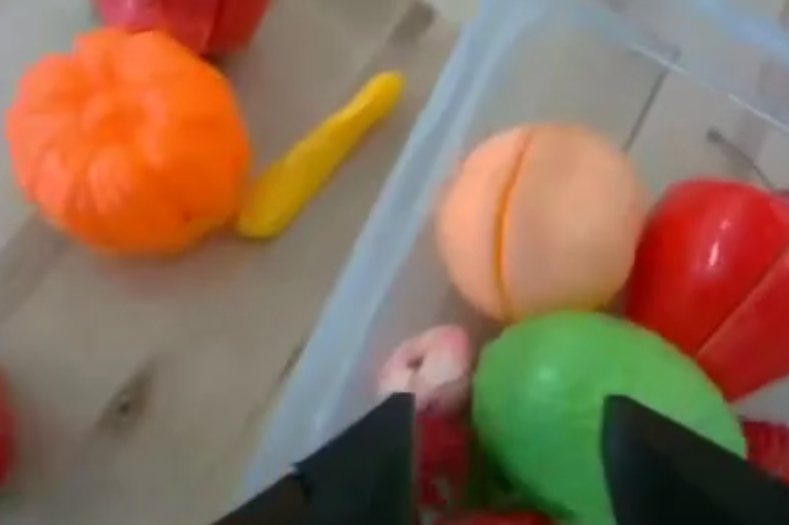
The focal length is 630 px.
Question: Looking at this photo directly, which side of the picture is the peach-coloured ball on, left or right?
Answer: right

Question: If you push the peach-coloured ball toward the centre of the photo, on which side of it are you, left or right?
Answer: right

